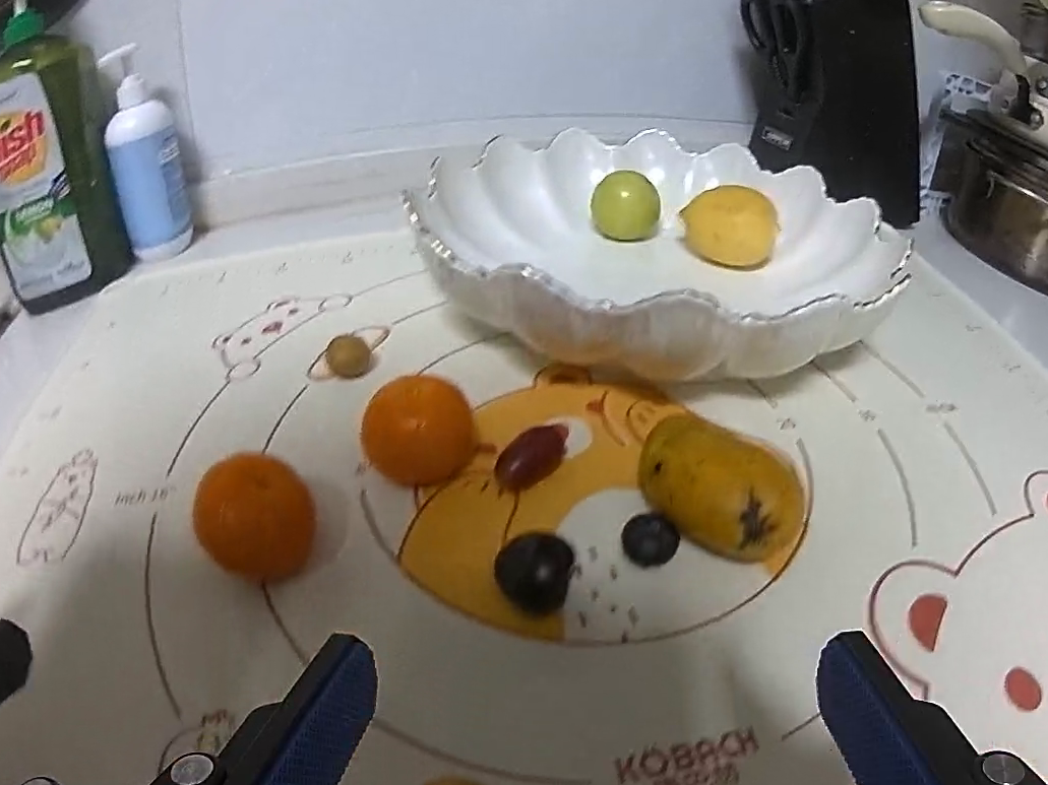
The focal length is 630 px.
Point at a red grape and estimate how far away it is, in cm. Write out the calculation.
Location: (532, 456)
Opposite edges: (496, 480), (568, 431)
Size in the image = sqrt((568 - 496)^2 + (480 - 431)^2) = 87 px
Physical size: about 3.6 cm
Distance from the camera = focal length * physical size / size in the image = 630 * 3.6 / 87 = 26.1 cm
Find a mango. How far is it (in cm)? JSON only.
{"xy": [720, 499], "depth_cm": 20.8}
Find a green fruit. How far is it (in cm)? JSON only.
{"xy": [625, 204], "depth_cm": 39.2}
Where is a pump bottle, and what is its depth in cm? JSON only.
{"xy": [145, 158], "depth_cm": 35.0}
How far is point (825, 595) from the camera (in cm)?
22.1
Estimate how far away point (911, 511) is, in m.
0.257
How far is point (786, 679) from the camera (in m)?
0.195
